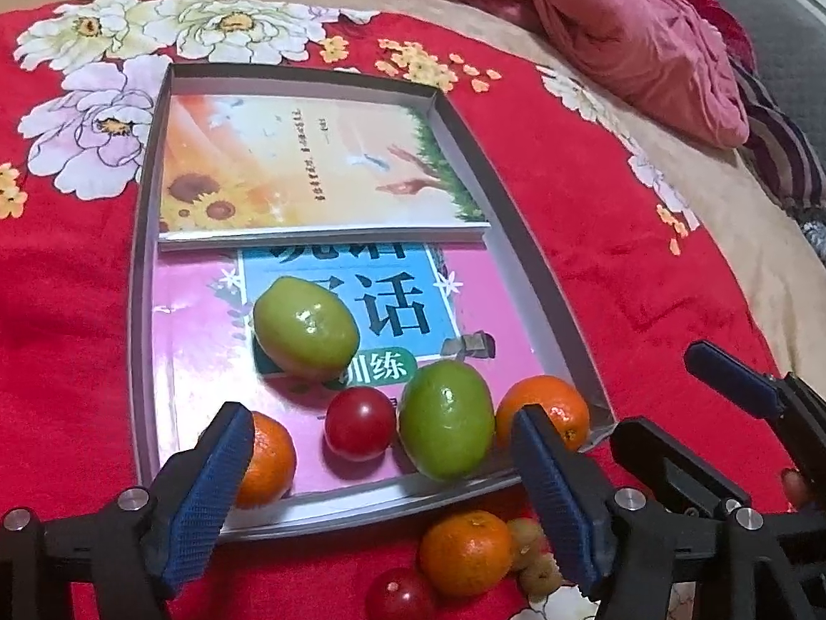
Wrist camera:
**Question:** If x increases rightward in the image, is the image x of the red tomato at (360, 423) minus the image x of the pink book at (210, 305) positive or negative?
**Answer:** positive

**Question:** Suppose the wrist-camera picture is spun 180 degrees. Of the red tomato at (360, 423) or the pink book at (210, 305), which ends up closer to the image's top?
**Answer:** the red tomato

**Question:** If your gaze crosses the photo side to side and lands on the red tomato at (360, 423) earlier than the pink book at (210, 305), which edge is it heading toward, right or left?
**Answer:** left

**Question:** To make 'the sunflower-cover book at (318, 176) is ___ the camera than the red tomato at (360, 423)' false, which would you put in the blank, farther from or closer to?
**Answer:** closer to

